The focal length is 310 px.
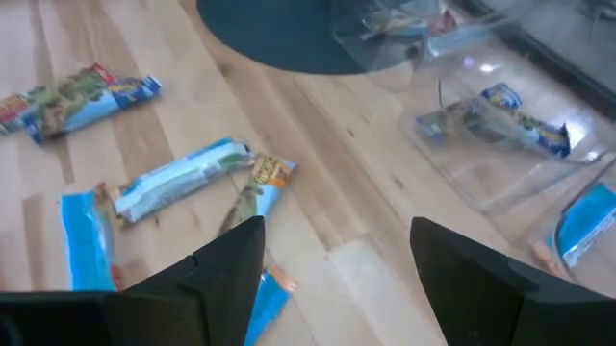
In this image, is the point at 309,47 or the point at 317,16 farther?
the point at 317,16

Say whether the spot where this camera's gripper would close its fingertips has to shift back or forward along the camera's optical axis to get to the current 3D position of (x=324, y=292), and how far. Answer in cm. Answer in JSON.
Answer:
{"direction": "forward", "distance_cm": 15.1}

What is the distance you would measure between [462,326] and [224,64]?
399 mm

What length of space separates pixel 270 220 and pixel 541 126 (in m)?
0.316

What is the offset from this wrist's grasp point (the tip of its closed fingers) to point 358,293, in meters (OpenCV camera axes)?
(0.031, 0.081, 0.153)

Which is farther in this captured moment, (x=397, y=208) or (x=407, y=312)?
(x=397, y=208)

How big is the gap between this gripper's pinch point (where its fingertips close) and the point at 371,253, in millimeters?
185

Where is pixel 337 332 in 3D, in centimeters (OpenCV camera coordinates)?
(2.2, 12.4, 24.5)

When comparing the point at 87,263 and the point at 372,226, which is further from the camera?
the point at 372,226

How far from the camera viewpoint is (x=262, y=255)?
10.1 centimetres

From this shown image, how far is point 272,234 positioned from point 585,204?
12.01 inches

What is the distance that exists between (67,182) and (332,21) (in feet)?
1.283

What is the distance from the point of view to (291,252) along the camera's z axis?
10.89 inches

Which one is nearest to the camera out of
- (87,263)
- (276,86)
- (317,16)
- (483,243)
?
(87,263)

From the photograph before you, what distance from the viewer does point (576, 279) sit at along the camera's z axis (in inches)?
10.90

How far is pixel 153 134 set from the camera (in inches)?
13.22

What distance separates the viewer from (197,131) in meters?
0.341

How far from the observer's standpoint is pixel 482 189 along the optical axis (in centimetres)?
32.3

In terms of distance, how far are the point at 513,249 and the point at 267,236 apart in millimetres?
230

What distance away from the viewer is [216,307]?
64 millimetres

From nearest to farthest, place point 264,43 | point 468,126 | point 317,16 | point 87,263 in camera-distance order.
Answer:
point 87,263 < point 468,126 < point 264,43 < point 317,16

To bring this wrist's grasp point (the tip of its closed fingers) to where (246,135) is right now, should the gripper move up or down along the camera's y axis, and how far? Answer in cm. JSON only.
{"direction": "up", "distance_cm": 6.1}

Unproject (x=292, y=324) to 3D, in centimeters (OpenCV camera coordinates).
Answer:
(-1.4, 11.8, 24.6)

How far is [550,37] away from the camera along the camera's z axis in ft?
1.409

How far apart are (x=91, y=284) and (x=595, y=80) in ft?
1.969

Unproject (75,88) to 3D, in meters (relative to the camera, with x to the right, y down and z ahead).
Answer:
(-0.257, -0.095, 0.340)

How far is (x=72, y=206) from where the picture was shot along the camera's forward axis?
0.263 metres
